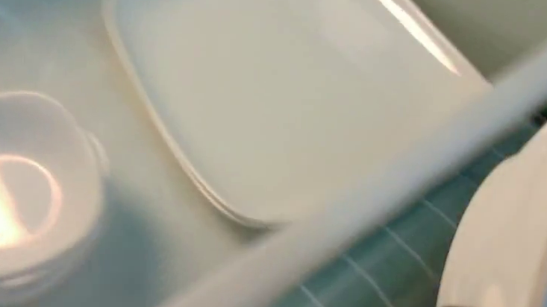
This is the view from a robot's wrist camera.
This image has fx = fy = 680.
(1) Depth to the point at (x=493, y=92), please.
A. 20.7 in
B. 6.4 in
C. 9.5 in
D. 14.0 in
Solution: D
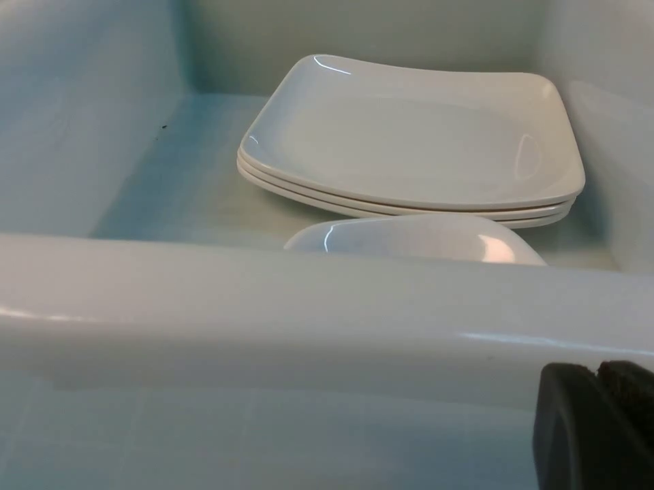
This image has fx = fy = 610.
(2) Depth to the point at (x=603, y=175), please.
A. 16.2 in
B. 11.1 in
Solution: A
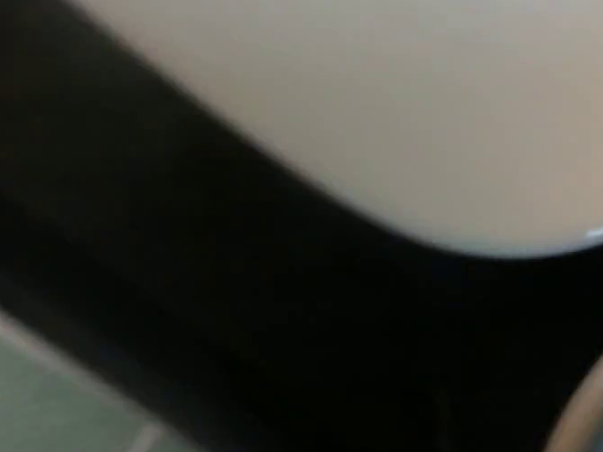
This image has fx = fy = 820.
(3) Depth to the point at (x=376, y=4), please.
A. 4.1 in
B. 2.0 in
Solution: A
